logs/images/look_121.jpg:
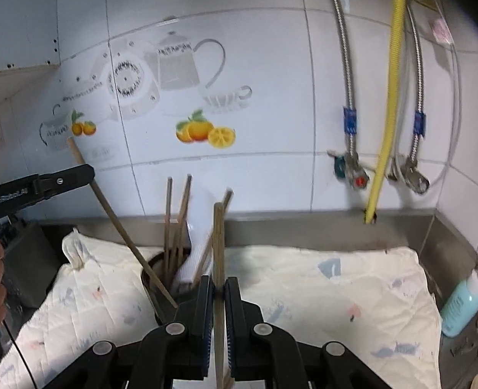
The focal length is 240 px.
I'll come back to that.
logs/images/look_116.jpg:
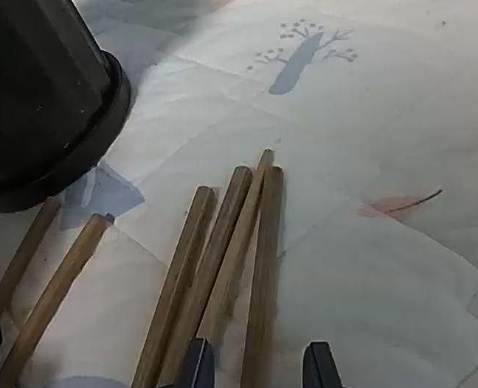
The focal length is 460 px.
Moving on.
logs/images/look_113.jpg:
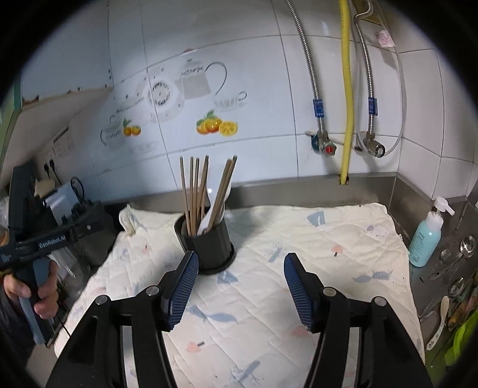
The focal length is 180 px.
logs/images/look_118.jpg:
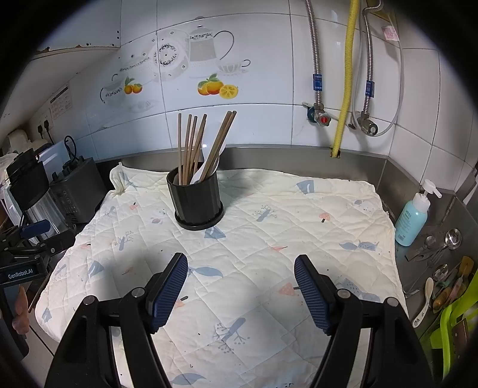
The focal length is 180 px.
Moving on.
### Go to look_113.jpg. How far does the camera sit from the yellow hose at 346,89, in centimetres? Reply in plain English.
From the lens, the yellow hose at 346,89 is about 28 cm away.

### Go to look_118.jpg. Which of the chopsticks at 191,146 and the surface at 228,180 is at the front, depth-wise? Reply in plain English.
Between the surface at 228,180 and the chopsticks at 191,146, the nearer to the camera turns out to be the chopsticks at 191,146.

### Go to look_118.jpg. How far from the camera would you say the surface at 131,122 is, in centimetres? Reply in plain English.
The surface at 131,122 lies at roughly 43 cm from the camera.

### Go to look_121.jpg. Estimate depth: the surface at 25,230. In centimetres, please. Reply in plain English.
The image puts the surface at 25,230 at a depth of 35 cm.

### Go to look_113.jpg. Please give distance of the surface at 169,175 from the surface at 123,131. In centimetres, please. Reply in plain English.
The distance of the surface at 169,175 from the surface at 123,131 is about 20 cm.

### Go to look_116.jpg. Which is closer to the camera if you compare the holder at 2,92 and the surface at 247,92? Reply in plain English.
Between the holder at 2,92 and the surface at 247,92, the one more in the foreground is the holder at 2,92.

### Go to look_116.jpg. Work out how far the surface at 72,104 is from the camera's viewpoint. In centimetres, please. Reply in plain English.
The surface at 72,104 lies at roughly 20 cm from the camera.

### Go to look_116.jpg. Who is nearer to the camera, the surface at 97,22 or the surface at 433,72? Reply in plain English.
Comparing how far the surface at 97,22 and the surface at 433,72 are from the camera, the nearer is the surface at 433,72.

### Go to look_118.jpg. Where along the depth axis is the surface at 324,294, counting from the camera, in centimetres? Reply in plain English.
Relative to the camera, the surface at 324,294 sits at a depth of 7 cm.

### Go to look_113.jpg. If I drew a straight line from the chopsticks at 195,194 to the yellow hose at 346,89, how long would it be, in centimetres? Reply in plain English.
The distance of the chopsticks at 195,194 from the yellow hose at 346,89 is about 41 cm.

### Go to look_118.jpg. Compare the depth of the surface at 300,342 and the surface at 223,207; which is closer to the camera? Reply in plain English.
When the surface at 300,342 and the surface at 223,207 are compared by distance to the camera, the closer is the surface at 300,342.

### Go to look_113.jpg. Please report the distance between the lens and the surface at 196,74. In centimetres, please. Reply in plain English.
The distance between the camera and the surface at 196,74 comes out to 33 cm.

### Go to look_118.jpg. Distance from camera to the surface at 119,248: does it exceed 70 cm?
No.

